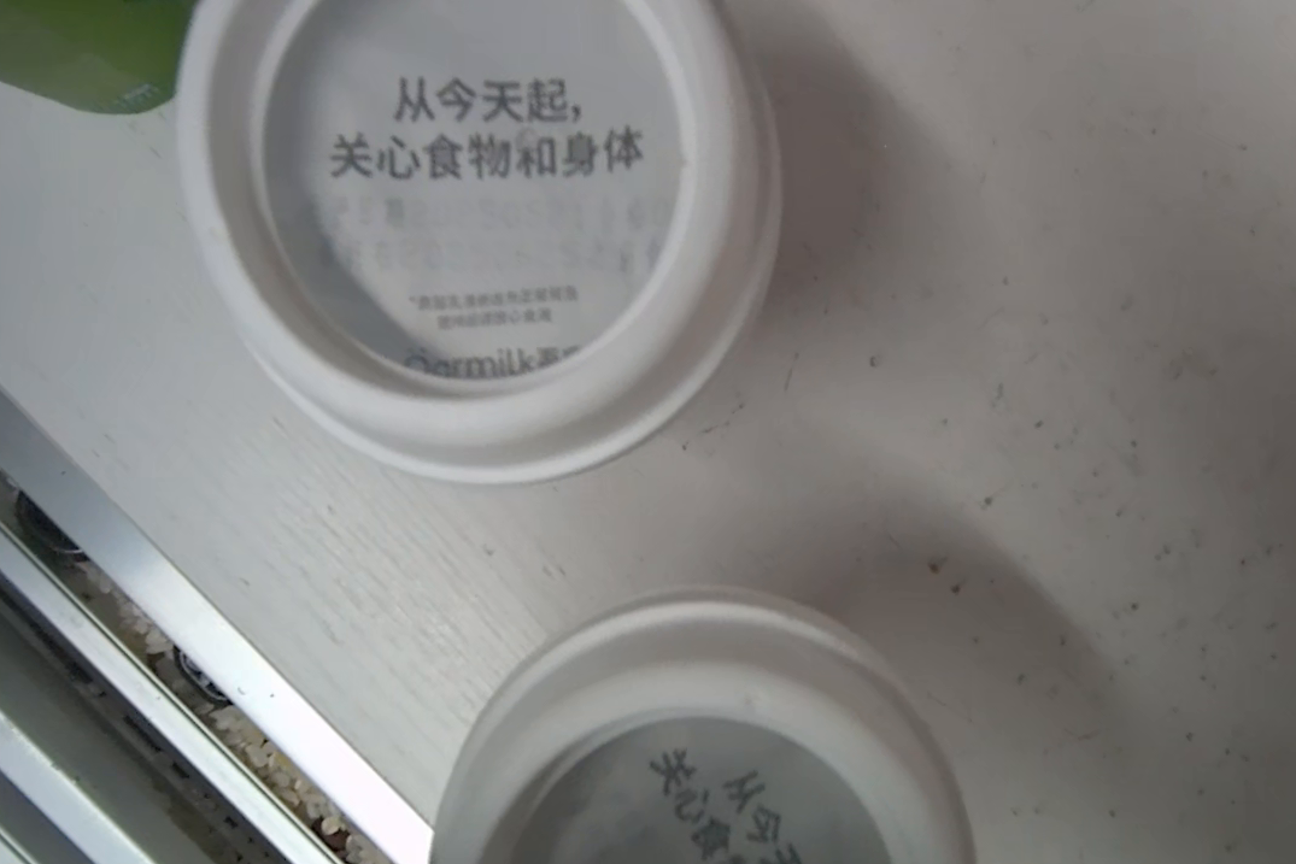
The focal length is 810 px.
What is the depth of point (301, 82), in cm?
9.6
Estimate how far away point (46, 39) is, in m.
0.132
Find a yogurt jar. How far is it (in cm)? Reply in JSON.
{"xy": [481, 171], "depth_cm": 10.2}
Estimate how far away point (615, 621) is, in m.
0.102
